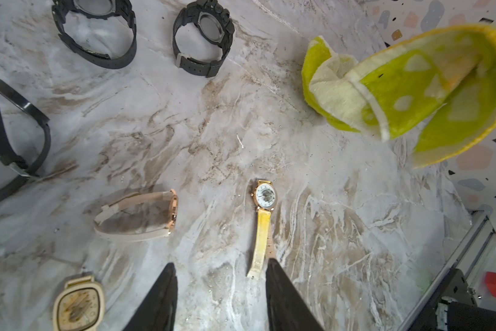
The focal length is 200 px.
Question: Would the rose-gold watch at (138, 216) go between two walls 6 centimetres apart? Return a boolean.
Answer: true

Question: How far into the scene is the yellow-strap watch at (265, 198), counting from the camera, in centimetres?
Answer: around 24.5 centimetres

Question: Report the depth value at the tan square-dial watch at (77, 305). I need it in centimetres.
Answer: around 16.1 centimetres

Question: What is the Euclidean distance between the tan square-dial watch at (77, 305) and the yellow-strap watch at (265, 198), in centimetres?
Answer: around 19.8 centimetres

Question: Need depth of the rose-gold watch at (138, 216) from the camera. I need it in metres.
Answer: around 0.198 metres

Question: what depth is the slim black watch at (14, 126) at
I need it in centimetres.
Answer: around 17.7 centimetres

